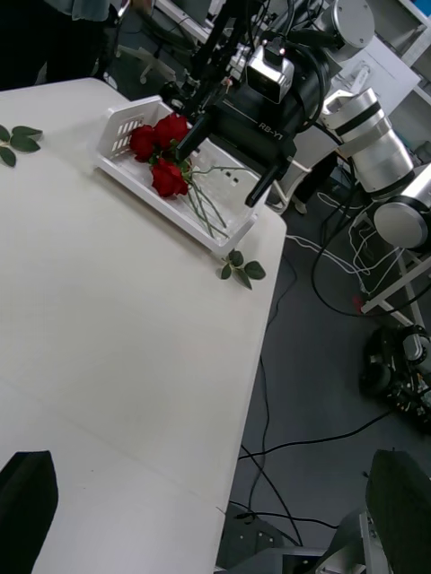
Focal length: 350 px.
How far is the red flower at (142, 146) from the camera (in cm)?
77.2
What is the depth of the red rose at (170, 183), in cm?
75.3
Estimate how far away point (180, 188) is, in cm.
80.2
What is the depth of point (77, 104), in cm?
87.2
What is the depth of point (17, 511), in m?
0.076
